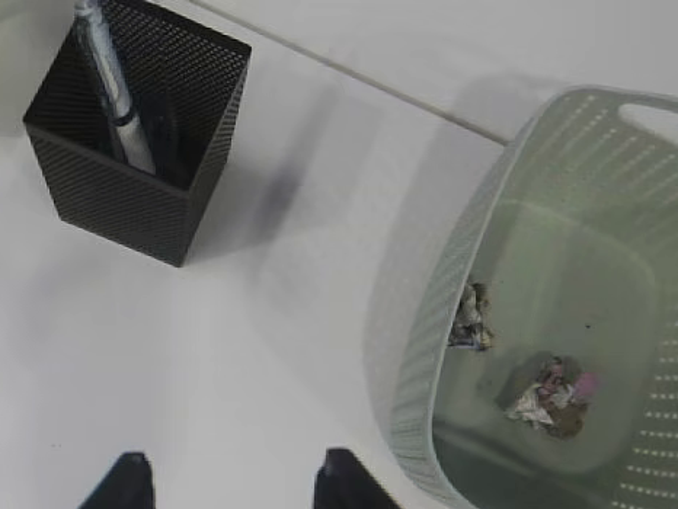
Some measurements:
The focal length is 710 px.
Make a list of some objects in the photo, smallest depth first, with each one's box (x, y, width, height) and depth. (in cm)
1. silver pen: [74, 0, 82, 175], 28.6 cm
2. black mesh pen holder: [25, 0, 225, 266], 33.5 cm
3. crumpled wrapper: [506, 358, 92, 81], 36.8 cm
4. crumpled wrapper: [448, 284, 45, 68], 37.7 cm

